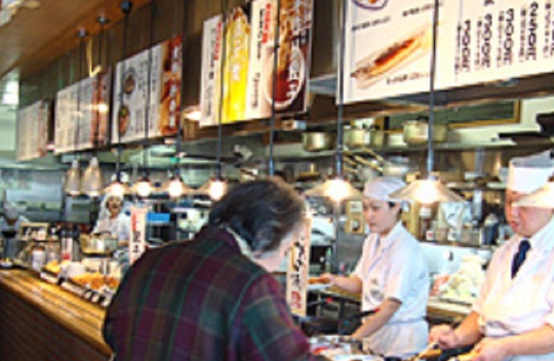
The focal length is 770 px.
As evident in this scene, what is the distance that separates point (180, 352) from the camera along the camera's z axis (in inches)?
86.0

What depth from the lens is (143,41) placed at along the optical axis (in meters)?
7.94

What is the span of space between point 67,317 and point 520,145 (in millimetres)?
4558

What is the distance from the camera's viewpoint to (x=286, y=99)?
4973mm

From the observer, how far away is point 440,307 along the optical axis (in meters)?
6.66

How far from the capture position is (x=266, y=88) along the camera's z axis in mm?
5241

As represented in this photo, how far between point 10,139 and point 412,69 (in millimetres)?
14921

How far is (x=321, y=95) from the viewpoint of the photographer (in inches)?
212

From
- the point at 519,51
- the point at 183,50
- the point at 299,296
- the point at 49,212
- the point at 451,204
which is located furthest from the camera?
the point at 49,212

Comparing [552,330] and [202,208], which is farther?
[202,208]

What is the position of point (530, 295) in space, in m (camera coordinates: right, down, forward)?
(1.19, 0.54, 3.57)

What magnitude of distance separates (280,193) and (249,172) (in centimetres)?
776

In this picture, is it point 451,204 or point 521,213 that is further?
point 451,204

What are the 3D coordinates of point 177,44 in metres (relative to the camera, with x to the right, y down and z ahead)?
(-0.87, -1.20, 6.83)

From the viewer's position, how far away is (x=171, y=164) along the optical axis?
12.4 metres

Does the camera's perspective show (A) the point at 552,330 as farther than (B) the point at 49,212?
No

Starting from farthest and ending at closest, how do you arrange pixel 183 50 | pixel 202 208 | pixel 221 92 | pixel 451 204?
pixel 202 208
pixel 451 204
pixel 183 50
pixel 221 92

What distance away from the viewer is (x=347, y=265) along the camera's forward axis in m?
9.61

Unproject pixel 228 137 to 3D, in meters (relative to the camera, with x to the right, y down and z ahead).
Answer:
(-0.44, -0.39, 6.90)

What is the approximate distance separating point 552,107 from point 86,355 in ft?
16.5

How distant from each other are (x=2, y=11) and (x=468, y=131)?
4786mm

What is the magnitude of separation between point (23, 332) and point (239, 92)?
3066mm

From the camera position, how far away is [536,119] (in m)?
6.83
